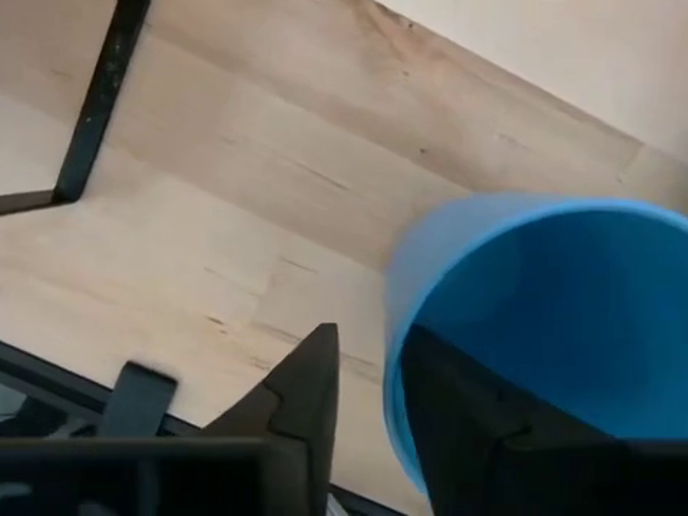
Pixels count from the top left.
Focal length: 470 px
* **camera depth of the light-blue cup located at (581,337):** 150 millimeters
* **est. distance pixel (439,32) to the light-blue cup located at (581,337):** 119 millimeters
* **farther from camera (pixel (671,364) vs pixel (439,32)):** Pixel (439,32)
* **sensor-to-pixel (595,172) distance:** 185 millimeters
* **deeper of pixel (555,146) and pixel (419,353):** Pixel (555,146)
